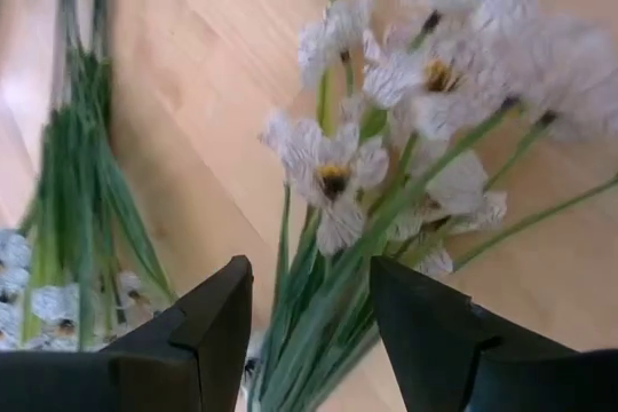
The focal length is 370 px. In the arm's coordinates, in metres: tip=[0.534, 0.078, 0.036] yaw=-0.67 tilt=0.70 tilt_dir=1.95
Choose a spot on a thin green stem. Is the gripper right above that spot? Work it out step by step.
Thin green stem: pixel (535, 218)
Where the gripper would land: (327, 271)
Gap right in the image ≈ 0.052 m
Gap up in the image ≈ 0.017 m
Image right, in the arm's axes = (cos(yaw), sin(yaw)) = (cos(-0.67), sin(-0.67)) = (0.784, -0.621)
Image up, in the arm's axes = (-sin(yaw), cos(yaw)) = (0.621, 0.784)
Move = gap right × image right + gap up × image up = 0.052 × (0.784, -0.621) + 0.017 × (0.621, 0.784) = (0.051, -0.019) m
New position = tip + move = (0.534, 0.078) + (0.051, -0.019) = (0.585, 0.059) m
Distance to move = √(0.051² + (-0.019)²) = 0.054 m
Lined up (within 0.02 m)? 0.054 ≥ 0.02, so no
